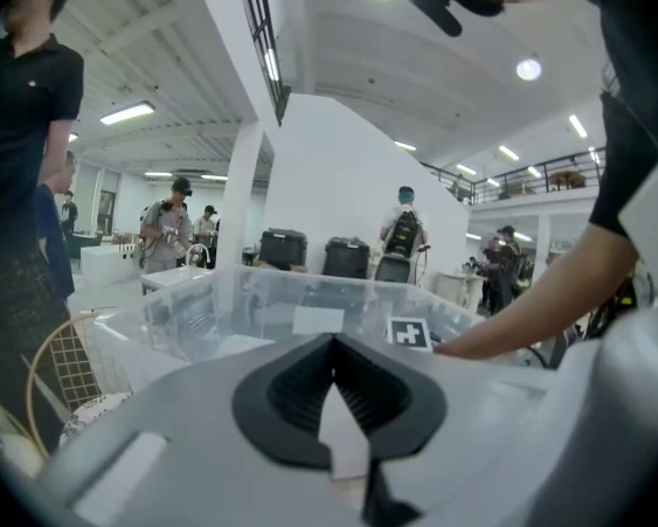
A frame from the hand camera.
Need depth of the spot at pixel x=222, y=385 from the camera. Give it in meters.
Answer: Approximately 0.06 m
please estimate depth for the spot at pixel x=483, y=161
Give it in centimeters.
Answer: Approximately 560 cm
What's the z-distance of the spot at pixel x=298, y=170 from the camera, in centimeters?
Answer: Approximately 269 cm
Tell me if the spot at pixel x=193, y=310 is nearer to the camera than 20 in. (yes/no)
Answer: Yes
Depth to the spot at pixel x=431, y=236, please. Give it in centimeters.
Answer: Approximately 319 cm
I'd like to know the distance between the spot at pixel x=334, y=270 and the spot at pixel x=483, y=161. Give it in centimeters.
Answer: Approximately 889 cm
